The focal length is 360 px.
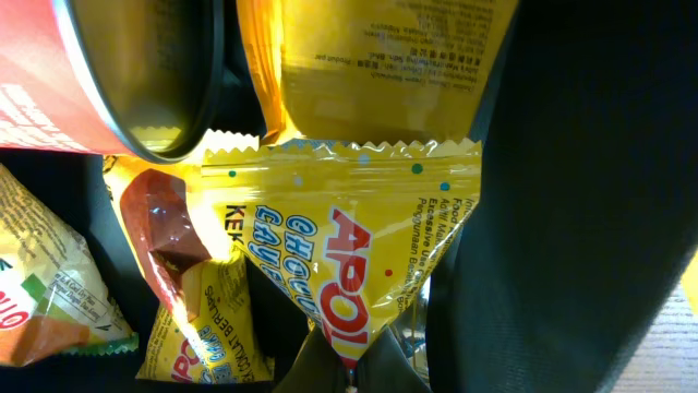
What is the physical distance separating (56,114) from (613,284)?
0.320ft

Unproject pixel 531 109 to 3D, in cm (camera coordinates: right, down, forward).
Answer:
(5.1, -2.3, 9.7)

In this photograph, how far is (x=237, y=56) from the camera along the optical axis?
111mm

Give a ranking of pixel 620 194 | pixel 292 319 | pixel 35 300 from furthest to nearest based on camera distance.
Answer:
pixel 292 319 > pixel 35 300 > pixel 620 194

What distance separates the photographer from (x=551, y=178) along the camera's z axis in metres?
0.085

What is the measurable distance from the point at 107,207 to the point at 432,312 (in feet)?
0.459

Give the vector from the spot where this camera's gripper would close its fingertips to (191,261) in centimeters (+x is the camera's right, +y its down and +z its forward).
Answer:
(-5.0, -1.3, 2.0)

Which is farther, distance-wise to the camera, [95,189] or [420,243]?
[95,189]

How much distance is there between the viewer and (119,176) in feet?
0.349

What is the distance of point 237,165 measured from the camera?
0.244ft

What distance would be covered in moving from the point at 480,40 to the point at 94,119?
0.271ft

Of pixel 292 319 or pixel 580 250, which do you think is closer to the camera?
pixel 580 250

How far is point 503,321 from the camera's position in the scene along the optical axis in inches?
4.02

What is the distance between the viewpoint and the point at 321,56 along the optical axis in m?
0.087

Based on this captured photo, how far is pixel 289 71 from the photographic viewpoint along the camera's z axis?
9.0 cm

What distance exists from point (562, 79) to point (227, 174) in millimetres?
81

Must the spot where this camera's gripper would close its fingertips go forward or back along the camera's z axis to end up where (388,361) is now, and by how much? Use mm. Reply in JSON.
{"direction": "back", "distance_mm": 30}

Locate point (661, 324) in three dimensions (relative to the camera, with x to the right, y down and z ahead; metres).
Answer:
(0.149, 0.061, 0.165)

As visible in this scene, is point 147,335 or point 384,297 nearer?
point 384,297

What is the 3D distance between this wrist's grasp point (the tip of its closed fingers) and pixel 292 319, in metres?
0.070

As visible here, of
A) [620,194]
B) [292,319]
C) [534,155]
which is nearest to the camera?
[620,194]

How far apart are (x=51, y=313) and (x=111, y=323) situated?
2.4 cm

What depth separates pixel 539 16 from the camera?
0.097 metres

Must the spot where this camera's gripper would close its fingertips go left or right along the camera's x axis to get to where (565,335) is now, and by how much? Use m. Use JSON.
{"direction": "right", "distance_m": 0.046}

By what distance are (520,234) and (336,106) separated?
6.1cm

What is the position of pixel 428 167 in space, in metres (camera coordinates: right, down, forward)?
(0.017, -0.006, 0.072)

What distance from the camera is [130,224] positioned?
109mm
